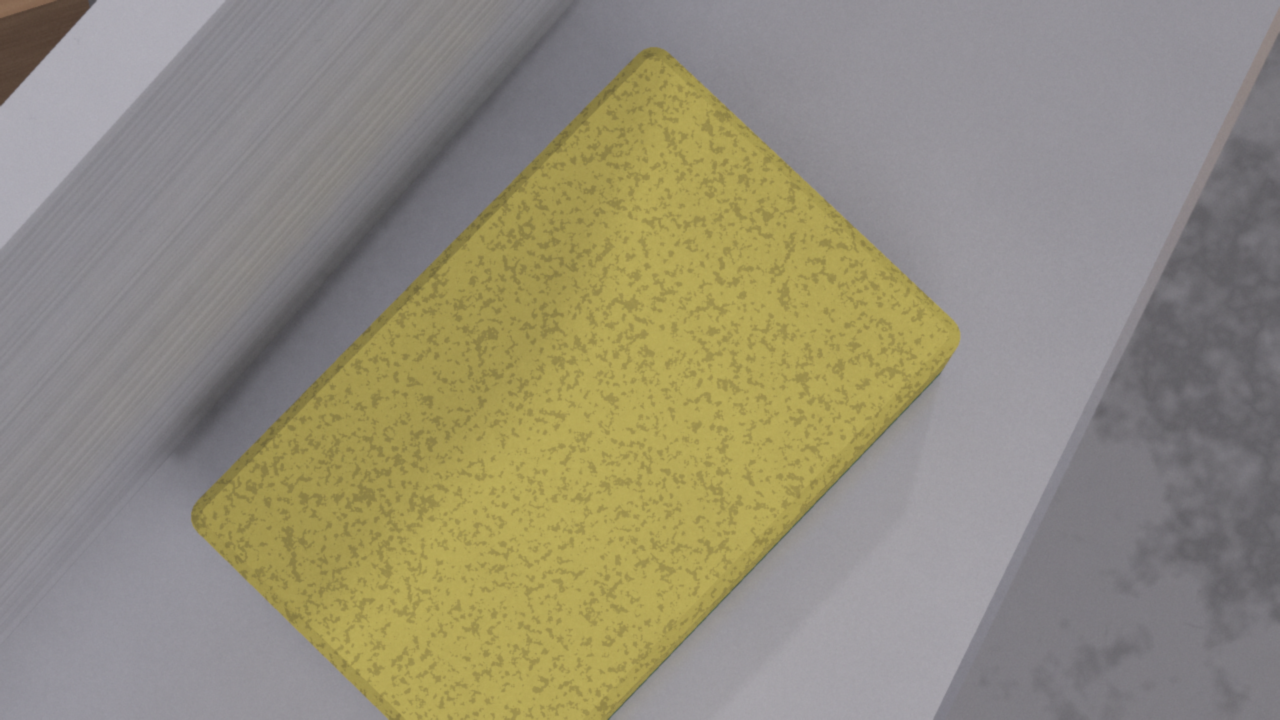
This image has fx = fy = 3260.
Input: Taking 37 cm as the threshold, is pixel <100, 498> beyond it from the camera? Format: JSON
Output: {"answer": true}
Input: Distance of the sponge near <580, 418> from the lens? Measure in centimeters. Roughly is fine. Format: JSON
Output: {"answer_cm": 52}
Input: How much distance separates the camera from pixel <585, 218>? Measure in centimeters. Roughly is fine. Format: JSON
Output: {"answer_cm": 53}
